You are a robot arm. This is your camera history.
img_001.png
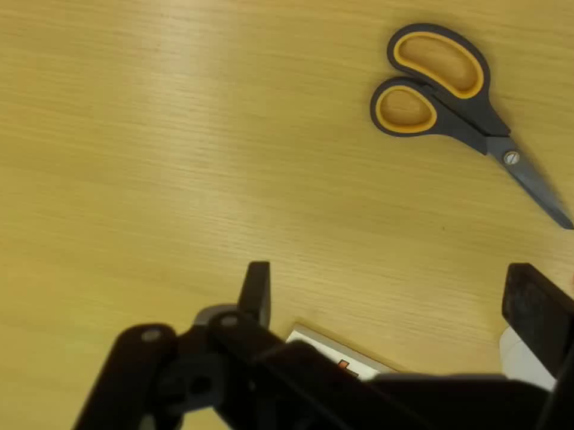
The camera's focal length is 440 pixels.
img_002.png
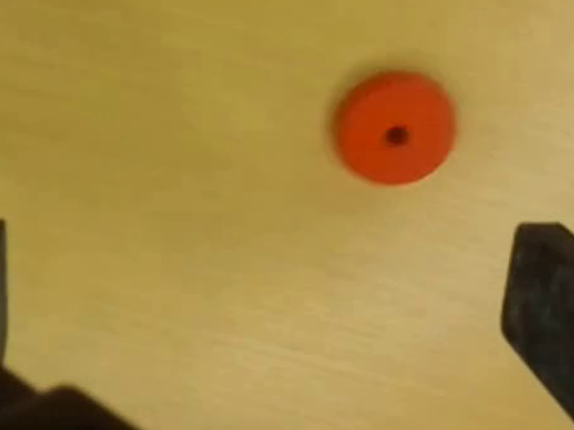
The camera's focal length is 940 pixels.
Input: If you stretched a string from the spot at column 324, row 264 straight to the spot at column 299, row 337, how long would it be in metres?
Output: approx. 0.033 meters
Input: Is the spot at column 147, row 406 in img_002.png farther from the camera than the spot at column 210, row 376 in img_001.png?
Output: yes
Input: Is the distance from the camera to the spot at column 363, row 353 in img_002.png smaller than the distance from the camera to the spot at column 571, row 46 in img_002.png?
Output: no
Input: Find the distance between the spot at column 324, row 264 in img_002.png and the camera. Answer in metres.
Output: approx. 0.347 meters
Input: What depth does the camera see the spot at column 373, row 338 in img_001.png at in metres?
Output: approx. 0.422 meters
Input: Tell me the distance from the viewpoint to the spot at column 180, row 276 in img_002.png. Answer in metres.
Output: approx. 0.346 meters
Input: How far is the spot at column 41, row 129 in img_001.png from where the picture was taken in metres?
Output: approx. 0.382 meters
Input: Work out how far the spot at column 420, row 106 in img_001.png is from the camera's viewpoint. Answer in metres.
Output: approx. 0.304 meters
